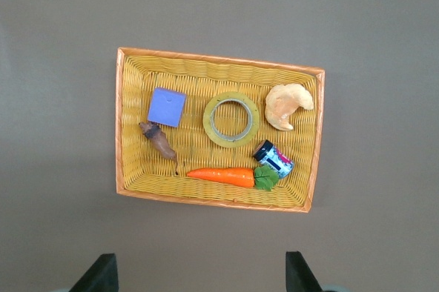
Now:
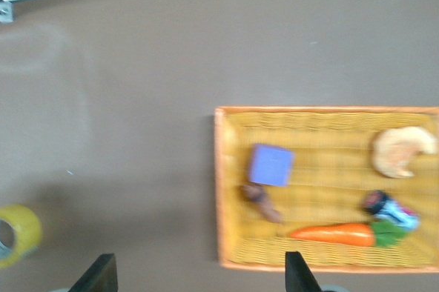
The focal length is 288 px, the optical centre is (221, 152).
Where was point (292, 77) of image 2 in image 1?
[199, 29]
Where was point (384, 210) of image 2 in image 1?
[267, 157]
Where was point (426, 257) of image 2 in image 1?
[296, 199]
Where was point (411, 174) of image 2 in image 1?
[291, 127]
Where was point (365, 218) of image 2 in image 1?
[253, 164]
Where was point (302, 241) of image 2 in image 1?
[196, 179]
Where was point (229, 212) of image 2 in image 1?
[127, 146]
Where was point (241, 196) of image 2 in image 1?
[142, 135]
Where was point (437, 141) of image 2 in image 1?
[314, 99]
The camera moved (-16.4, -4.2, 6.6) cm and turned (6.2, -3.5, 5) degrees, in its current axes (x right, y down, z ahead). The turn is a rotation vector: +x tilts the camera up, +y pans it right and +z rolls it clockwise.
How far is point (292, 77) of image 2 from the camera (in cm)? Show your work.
In image 1: (199, 29)
Lens distortion: small
Without the rotation = (199, 29) rotated by (-6.2, 3.5, -5) degrees = (208, 66)
Parallax in x = 208 - 292 = -84 px
Pixels from centre = 208 - 221 = -13 px
Depth = (focal length * move right - pixels from centre * move ahead) / parallax = (288 * (-16.4) - (-13) * 6.6) / (-84) = (-4723.2 - (-85.8)) / (-84) = -4637.4 / (-84) = 55.2 cm
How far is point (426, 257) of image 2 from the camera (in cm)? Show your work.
In image 1: (296, 199)
Lens distortion: small
Without the rotation = (296, 199) rotated by (-6.2, 3.5, -5) degrees = (322, 225)
Parallax in x = 322 - 426 = -104 px
Pixels from centre = 322 - 221 = 101 px
Depth = (focal length * move right - pixels from centre * move ahead) / parallax = (288 * (-16.4) - 101 * 6.6) / (-104) = (-4723.2 - 666.6) / (-104) = -5389.8 / (-104) = 51.8 cm
